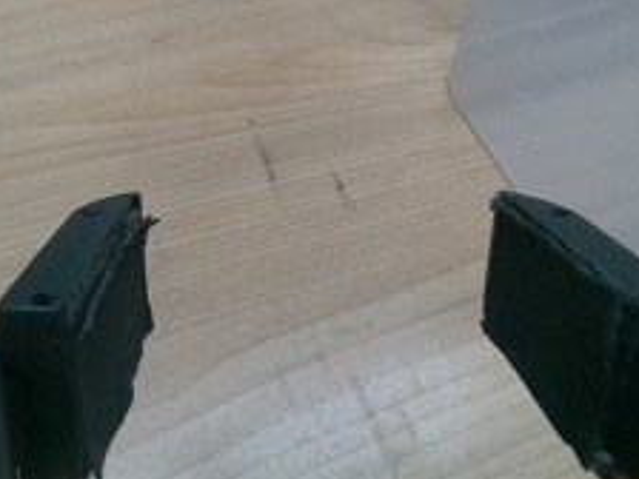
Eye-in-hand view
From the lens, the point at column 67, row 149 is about 8 in away.
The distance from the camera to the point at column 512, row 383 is 7 in.
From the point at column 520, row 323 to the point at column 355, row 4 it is 8 in.
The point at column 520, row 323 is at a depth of 4 in.
